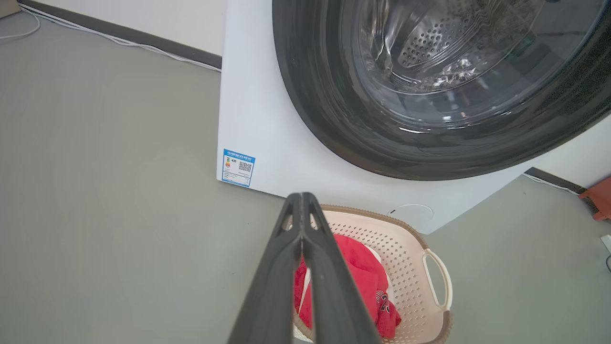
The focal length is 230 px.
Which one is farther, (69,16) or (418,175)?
(69,16)

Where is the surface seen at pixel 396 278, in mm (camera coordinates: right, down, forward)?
(199, 246, 506)

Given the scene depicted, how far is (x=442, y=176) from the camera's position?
0.431m

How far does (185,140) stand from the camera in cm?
65.9

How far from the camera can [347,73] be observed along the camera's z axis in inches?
13.63

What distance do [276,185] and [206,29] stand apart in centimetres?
71.4

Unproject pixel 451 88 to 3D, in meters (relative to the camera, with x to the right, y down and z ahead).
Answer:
(0.240, -0.127, 0.380)

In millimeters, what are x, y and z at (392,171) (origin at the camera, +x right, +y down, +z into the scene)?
(164, 12, 441)

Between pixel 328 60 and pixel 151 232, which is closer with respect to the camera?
pixel 328 60

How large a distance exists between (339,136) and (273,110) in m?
0.125

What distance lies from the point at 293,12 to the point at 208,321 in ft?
1.614

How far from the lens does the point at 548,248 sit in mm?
779

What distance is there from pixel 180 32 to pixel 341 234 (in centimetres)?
97.7

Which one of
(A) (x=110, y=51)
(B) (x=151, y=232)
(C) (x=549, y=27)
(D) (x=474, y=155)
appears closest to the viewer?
(C) (x=549, y=27)

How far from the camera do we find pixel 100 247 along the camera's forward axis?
0.429 metres

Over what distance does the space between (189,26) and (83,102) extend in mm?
468

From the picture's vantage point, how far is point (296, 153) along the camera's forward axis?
1.578ft

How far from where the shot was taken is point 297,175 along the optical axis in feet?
1.754

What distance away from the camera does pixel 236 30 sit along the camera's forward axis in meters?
0.321

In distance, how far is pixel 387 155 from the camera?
41.8 cm

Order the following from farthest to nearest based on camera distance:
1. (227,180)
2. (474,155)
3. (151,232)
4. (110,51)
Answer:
(110,51) > (227,180) > (151,232) > (474,155)

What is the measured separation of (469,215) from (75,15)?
165.2cm

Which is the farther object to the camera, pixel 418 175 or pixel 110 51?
pixel 110 51
